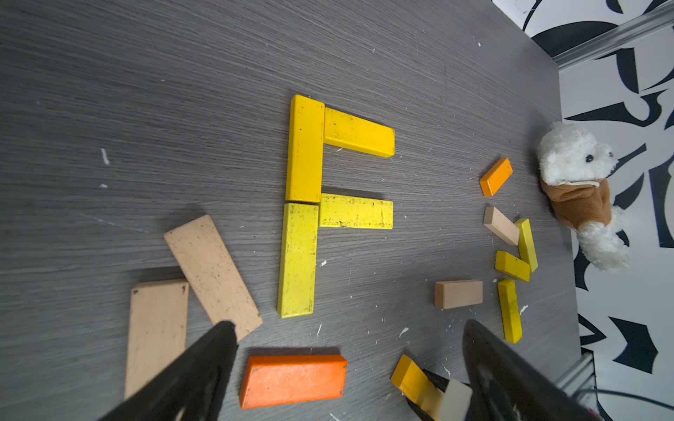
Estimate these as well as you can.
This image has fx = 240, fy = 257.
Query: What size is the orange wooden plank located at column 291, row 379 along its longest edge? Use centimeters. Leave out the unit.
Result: 8.9
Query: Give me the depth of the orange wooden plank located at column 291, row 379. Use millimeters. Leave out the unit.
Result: 190
